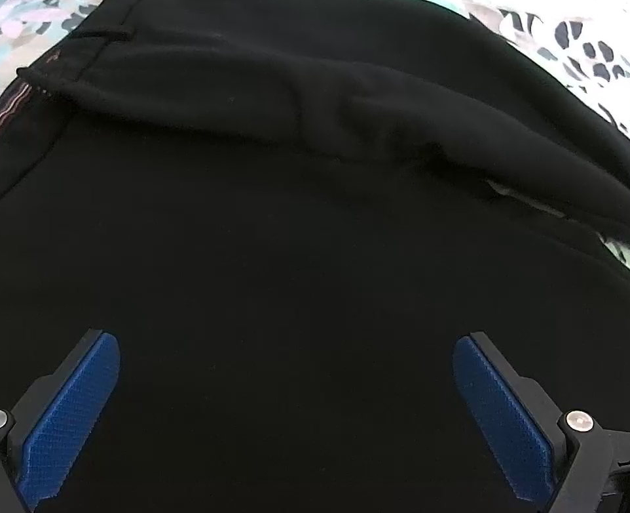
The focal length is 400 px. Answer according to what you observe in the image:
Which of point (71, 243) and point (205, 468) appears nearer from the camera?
point (205, 468)

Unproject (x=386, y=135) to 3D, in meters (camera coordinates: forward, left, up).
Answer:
(0.183, -0.034, 0.056)

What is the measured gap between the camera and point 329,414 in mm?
136

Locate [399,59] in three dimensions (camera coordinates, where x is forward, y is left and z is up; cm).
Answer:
(24.2, -5.8, 12.9)

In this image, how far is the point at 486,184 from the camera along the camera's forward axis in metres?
0.199

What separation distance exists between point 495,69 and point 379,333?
20.9cm

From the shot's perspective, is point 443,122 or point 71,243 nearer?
point 71,243

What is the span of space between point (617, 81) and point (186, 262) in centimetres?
47.5

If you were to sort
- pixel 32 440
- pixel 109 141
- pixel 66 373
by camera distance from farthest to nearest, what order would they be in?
pixel 109 141
pixel 66 373
pixel 32 440

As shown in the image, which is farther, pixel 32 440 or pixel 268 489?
pixel 268 489

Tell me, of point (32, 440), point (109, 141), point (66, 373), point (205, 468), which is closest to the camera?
point (32, 440)

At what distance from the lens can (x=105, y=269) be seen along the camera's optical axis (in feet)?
0.482

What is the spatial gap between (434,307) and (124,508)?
5.52 inches

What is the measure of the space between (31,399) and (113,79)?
181 mm

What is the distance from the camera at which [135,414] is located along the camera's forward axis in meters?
0.124

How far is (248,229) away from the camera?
164 mm

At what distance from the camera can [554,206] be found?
0.199 m

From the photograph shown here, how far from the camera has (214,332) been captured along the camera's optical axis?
0.143 meters

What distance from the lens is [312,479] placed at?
0.408 ft

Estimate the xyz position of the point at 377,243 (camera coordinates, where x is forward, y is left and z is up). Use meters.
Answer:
(0.170, -0.026, 0.005)

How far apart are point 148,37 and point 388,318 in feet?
0.711

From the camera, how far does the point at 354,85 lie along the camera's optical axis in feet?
0.605

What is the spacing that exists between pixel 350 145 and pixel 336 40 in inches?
4.45
